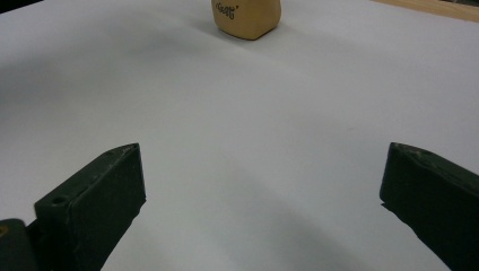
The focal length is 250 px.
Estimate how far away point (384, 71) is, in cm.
22.7
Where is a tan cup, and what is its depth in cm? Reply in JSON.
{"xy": [246, 18], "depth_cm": 26.7}
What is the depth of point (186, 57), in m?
0.280
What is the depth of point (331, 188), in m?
0.156
